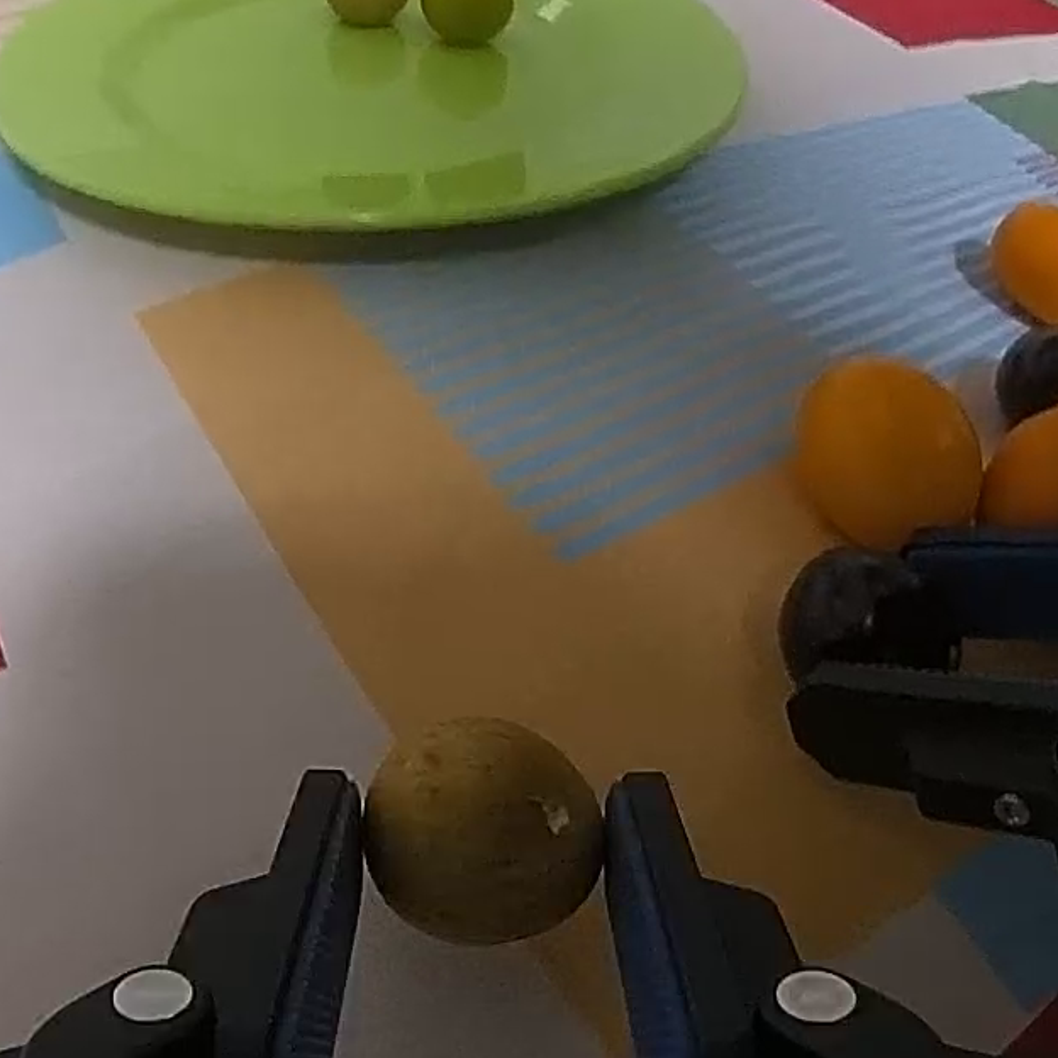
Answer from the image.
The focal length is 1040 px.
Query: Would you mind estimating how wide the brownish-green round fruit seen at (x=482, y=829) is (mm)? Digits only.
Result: 26
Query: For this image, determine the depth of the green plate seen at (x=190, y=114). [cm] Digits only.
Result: 26.1
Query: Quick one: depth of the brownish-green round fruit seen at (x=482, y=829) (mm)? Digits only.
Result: 106
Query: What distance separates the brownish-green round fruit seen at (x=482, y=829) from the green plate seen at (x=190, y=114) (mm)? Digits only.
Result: 227
